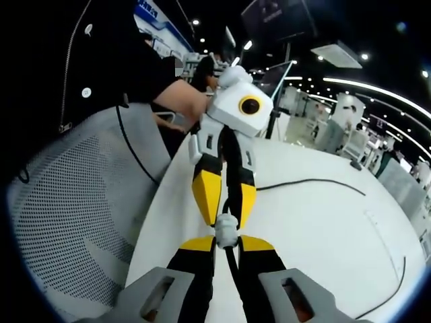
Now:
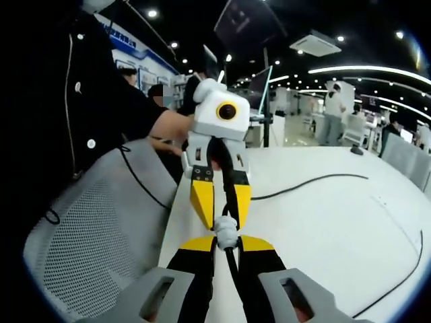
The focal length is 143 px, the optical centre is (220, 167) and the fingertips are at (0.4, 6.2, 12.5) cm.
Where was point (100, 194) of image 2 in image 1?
[87, 154]
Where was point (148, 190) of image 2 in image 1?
[139, 159]
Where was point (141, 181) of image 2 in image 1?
[133, 148]
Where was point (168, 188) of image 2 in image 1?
[161, 161]
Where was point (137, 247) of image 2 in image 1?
[119, 217]
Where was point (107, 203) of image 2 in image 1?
[92, 165]
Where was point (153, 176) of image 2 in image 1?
[147, 145]
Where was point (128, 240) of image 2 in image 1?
[110, 209]
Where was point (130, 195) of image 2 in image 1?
[118, 160]
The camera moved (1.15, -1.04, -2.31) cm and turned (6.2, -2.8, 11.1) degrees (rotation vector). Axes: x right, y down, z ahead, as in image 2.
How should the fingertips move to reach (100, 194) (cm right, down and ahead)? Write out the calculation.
Match in image 1: (87, 154)
Lens distortion: too large to triangulate
Depth ≈ 16.5 cm
Right of the camera ≈ -19.1 cm
Down from the camera ≈ 4.3 cm
Offset = (right, down, depth) − fingertips = (-19.1, 4.3, 16.5) − (0.4, 6.2, 12.5) = (-19.5, -1.9, 4.0) cm
Between the fingers? no
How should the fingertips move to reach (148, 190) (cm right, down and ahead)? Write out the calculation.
Match in image 1: (139, 159)
Lens distortion: too large to triangulate
Depth ≈ 27.6 cm
Right of the camera ≈ -15.5 cm
Down from the camera ≈ 5.1 cm
Offset = (right, down, depth) − fingertips = (-15.5, 5.1, 27.6) − (0.4, 6.2, 12.5) = (-15.9, -1.1, 15.1) cm
Between the fingers? no
